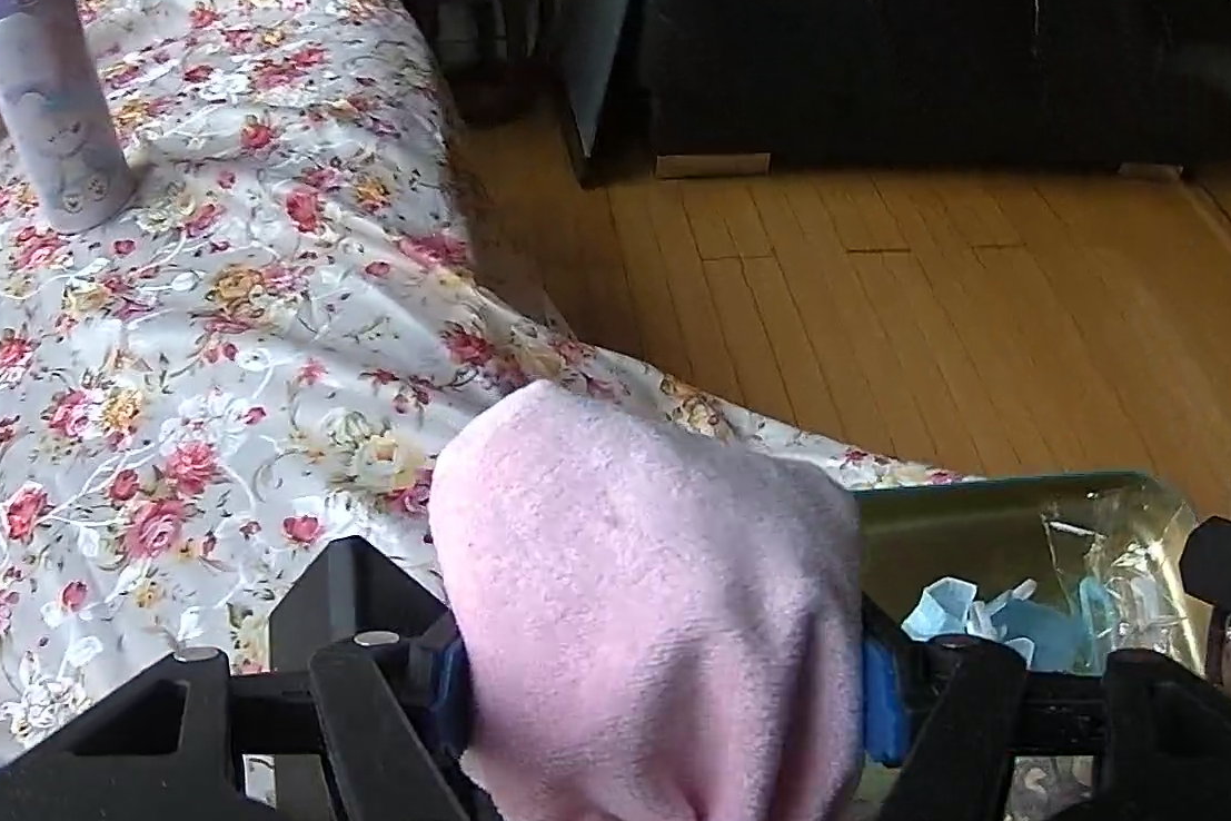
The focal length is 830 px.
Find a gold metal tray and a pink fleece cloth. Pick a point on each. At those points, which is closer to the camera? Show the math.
Gold metal tray: at (1001, 528), depth: about 31.4 cm
Pink fleece cloth: at (645, 595), depth: about 10.5 cm
Compare the depths: 10.5 < 31.4
Closer to the camera: pink fleece cloth
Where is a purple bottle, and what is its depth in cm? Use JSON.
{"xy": [45, 83], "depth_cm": 30.8}
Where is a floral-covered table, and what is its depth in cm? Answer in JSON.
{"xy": [111, 350], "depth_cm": 31.7}
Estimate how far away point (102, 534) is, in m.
0.27
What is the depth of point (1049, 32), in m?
0.88
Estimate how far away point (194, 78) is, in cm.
47.0
